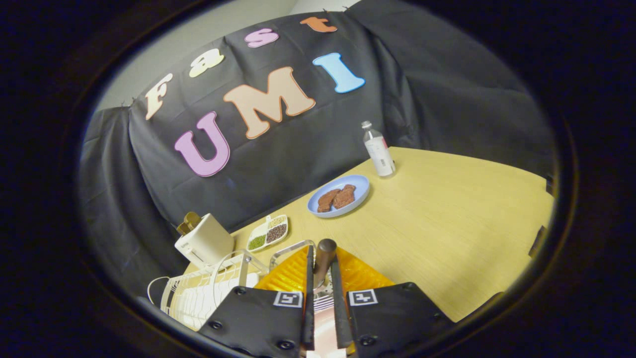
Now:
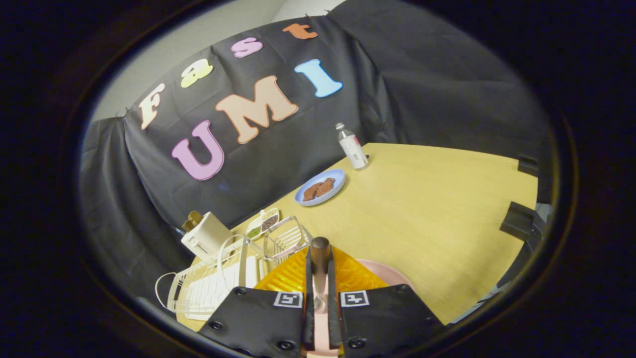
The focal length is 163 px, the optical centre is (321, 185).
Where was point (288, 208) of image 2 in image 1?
[299, 217]
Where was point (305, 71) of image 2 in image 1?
[325, 65]
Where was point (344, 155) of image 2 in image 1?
[365, 159]
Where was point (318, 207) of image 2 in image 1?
[336, 220]
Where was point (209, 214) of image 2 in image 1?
[209, 216]
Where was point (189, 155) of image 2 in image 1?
[192, 149]
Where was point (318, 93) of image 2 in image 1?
[338, 89]
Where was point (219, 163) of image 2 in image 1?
[224, 159]
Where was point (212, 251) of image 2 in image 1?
[209, 260]
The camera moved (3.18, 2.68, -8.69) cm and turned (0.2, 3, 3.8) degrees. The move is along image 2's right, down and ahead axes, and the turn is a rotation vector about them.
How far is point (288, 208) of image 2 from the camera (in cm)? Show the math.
Same point in image 1: (299, 217)
Lens distortion: small
Without the rotation = (299, 217) rotated by (-0.2, -3, -3.8) degrees = (292, 220)
Disparity in y = 220 − 208 = 12 px
Pixels from centre = 220 − 185 = 35 px
Depth = (focal length × move down − pixels from centre × move ahead) ÷ disparity = (163 × 2.68 − 35 × (-8.69)) ÷ 12 = (436.84 − (-304.15)) ÷ 12 = 740.99 ÷ 12 = 61.7 cm
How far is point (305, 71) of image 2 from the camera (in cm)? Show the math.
Same point in image 1: (325, 65)
Lens distortion: too large to triangulate
Estimated depth ≈ 73.9 cm
